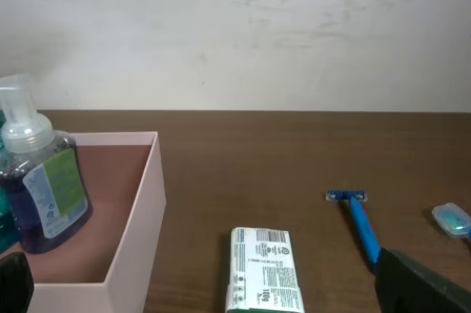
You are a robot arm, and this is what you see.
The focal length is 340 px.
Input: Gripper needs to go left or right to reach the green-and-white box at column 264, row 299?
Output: right
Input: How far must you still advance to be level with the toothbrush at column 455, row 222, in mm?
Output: 197 millimeters
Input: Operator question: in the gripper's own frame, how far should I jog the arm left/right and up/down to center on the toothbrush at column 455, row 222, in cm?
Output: right 25.1 centimeters and down 13.2 centimeters
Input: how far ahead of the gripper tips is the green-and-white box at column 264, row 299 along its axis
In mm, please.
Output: 107 millimeters
